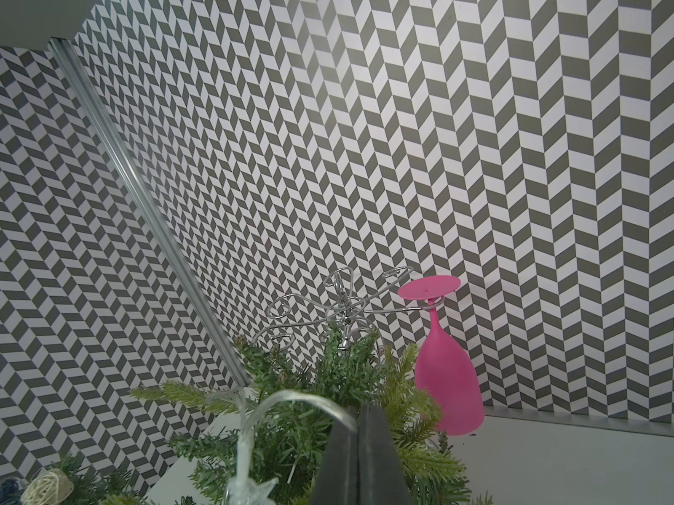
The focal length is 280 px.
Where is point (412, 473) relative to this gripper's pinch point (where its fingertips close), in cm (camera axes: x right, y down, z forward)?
(3.8, 6.0, 6.1)

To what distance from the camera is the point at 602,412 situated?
0.454m

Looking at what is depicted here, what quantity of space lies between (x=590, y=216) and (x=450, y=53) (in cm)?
25.2

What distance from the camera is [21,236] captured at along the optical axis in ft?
1.869

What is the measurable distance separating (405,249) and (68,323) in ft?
2.452

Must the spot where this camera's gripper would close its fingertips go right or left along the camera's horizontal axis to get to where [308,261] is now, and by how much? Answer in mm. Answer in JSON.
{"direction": "left", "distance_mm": 61}

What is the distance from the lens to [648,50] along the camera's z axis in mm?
285

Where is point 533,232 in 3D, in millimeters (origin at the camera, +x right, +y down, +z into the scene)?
(264, -25, 388)

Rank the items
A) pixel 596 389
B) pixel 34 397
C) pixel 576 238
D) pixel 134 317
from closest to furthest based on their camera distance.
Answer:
1. pixel 576 238
2. pixel 596 389
3. pixel 34 397
4. pixel 134 317

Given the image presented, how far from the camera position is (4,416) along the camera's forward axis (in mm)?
531

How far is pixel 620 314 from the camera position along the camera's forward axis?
385mm

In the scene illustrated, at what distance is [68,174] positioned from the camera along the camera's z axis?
25.27 inches

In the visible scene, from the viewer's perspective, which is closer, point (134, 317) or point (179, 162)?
point (179, 162)

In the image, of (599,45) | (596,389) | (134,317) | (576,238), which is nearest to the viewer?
(599,45)

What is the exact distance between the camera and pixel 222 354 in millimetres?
877

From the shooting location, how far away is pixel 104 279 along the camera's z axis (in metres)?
0.683

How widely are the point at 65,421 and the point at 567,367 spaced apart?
984mm

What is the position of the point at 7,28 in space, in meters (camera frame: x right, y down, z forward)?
(-0.620, -0.392, 0.526)

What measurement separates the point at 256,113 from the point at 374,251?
12.20 inches

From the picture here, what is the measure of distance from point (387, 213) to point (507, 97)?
20.7 centimetres

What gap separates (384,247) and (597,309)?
0.303 meters

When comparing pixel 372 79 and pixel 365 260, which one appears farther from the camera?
pixel 365 260

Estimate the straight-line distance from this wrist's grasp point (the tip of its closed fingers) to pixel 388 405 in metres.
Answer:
0.087

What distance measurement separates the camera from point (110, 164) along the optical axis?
714mm

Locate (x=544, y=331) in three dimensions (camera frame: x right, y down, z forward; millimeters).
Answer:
(317, 114, 440)

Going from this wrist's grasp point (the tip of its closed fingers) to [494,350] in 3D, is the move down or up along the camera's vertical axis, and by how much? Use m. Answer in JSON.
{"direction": "down", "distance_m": 0.104}

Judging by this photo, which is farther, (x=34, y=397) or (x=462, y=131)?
(x=34, y=397)
